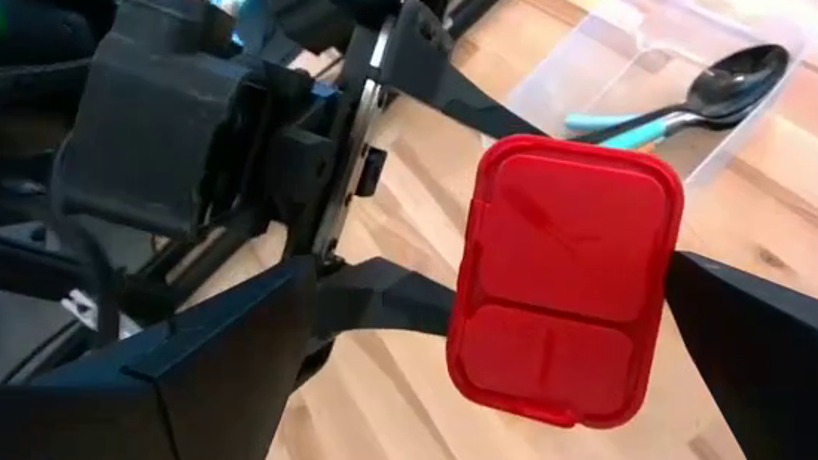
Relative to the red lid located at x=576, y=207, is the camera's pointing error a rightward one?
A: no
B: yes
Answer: A
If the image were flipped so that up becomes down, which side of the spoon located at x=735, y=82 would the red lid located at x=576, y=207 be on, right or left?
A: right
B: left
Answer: B
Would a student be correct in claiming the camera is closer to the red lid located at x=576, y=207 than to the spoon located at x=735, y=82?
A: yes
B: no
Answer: A
